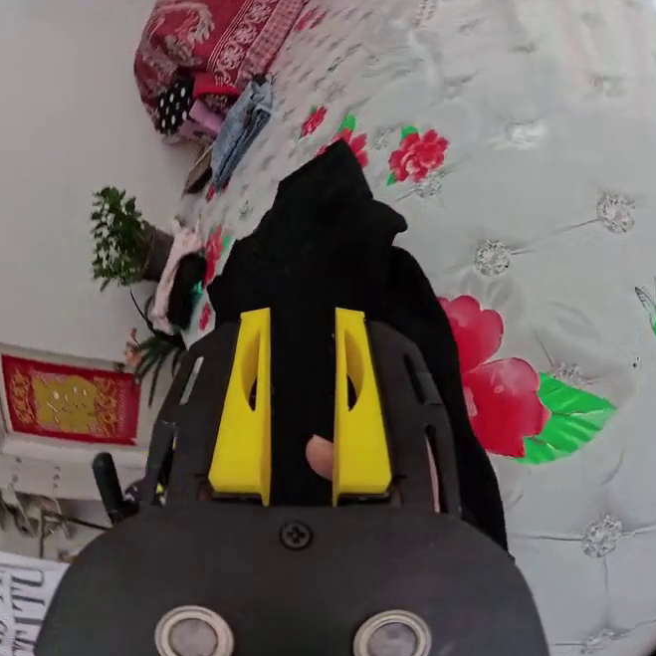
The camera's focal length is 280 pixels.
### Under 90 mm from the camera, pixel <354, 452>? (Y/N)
Y

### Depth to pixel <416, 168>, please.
294 mm

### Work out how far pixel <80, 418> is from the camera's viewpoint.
1537 mm

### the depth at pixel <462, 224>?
248 mm

